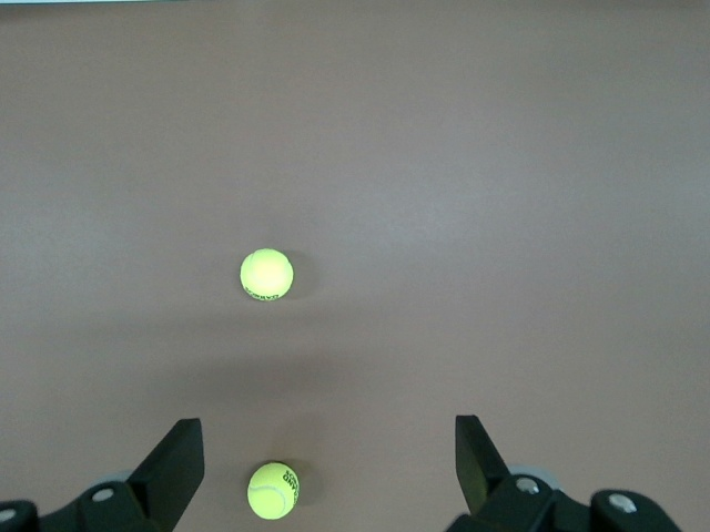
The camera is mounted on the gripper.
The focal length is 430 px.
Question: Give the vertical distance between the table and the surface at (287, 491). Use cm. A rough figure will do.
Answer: Its height is 6 cm.

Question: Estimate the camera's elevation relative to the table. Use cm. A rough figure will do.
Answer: It's 59 cm up.

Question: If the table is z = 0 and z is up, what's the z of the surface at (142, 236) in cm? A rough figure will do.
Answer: Its height is 0 cm.

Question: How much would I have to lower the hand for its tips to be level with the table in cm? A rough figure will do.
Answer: I'd estimate 43 cm.

